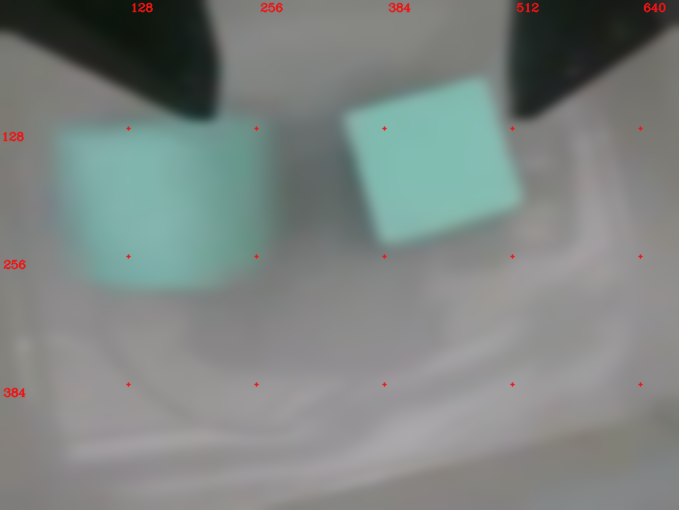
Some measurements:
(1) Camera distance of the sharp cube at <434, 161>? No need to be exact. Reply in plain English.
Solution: The sharp cube at <434, 161> has a depth from the camera of 6 inches.
